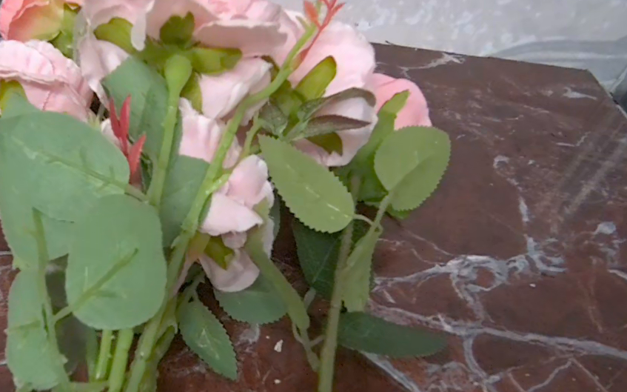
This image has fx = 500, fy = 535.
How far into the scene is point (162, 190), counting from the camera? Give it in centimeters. 15.9 centimeters
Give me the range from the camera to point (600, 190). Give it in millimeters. 353 millimeters
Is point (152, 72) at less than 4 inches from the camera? no
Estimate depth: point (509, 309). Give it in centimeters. 26.3 centimeters
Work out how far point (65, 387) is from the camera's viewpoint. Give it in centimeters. 12.5 centimeters
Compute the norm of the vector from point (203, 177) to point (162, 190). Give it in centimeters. 2.0 centimeters
